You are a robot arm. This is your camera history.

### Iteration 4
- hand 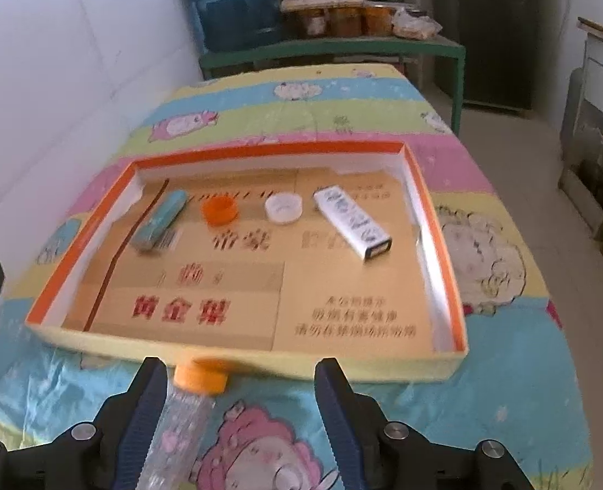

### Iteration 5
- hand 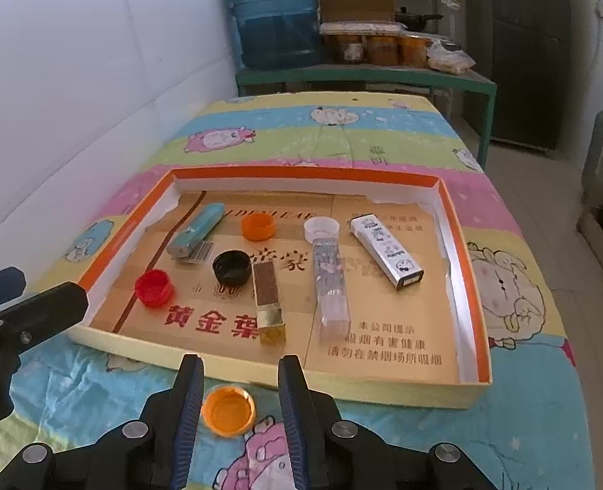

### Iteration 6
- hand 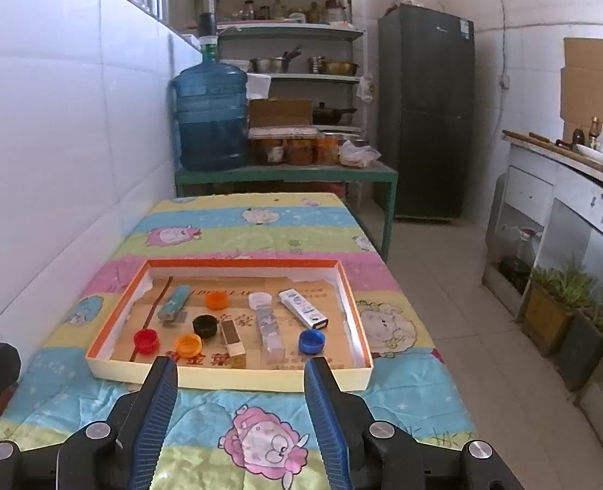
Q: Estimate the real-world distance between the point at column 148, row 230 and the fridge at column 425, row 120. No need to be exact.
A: around 1920 millimeters
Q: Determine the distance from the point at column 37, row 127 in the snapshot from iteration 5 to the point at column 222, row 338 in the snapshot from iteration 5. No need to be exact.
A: around 314 millimeters
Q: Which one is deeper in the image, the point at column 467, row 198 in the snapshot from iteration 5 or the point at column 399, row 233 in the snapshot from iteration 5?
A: the point at column 467, row 198 in the snapshot from iteration 5
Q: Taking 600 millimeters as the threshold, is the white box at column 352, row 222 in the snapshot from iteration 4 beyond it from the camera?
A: no
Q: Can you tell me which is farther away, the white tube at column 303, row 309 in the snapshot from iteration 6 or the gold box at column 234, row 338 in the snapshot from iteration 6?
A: the white tube
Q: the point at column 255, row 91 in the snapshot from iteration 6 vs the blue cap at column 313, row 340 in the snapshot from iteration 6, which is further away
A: the point at column 255, row 91 in the snapshot from iteration 6
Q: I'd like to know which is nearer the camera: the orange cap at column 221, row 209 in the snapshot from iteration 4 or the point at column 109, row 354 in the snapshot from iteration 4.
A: the point at column 109, row 354 in the snapshot from iteration 4
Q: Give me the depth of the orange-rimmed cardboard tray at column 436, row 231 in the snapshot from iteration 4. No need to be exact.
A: around 229 millimeters
